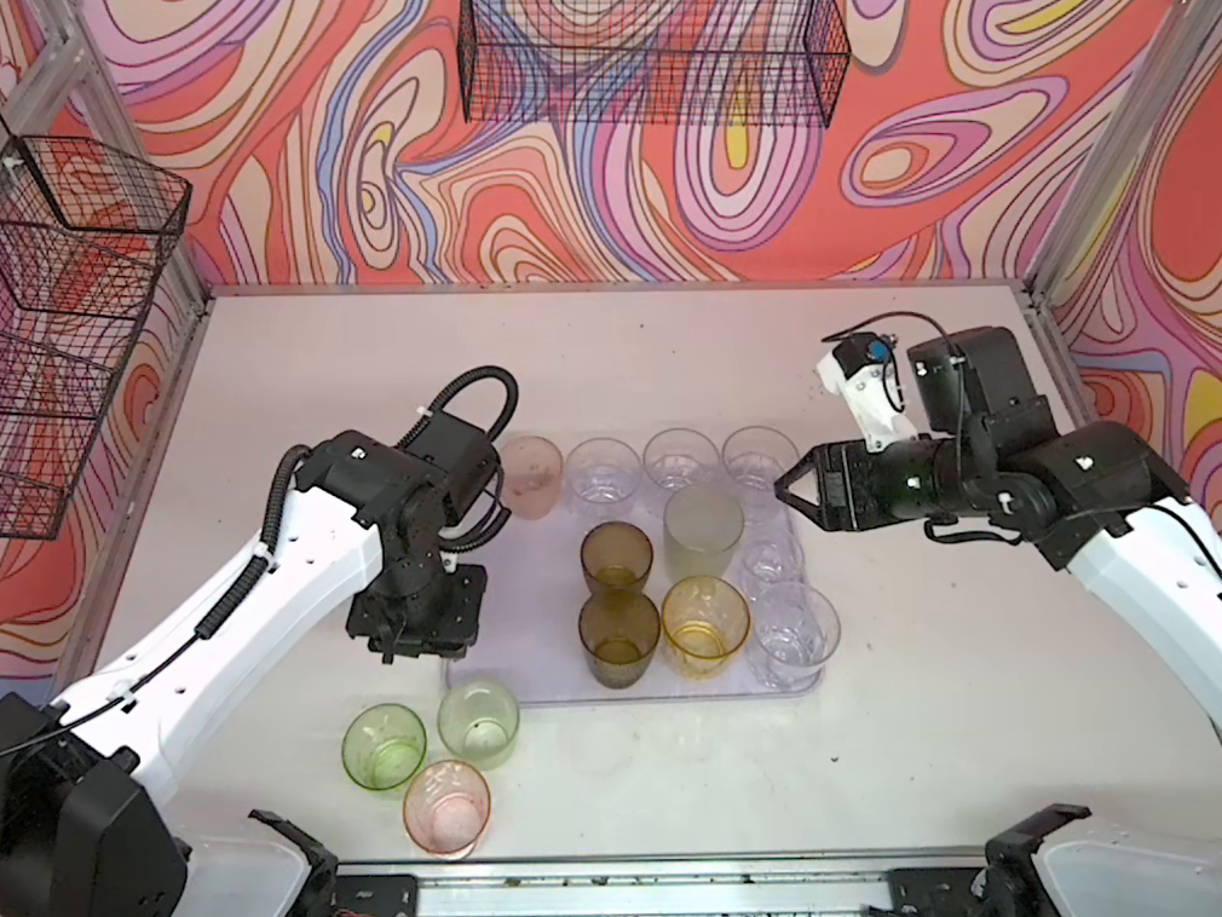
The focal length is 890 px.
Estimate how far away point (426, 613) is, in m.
0.669
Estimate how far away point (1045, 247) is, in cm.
122.3
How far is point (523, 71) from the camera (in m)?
1.033
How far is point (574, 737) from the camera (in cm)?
85.4
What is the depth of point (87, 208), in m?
0.997
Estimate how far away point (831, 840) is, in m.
0.805
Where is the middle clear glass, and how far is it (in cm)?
(603, 474), 99.3 cm
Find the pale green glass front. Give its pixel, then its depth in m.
(705, 524), 0.875 m
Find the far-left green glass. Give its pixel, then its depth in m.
(385, 745), 0.838 m
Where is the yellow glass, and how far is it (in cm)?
(705, 622), 90.6 cm
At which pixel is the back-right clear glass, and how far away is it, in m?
(750, 457), 0.986 m
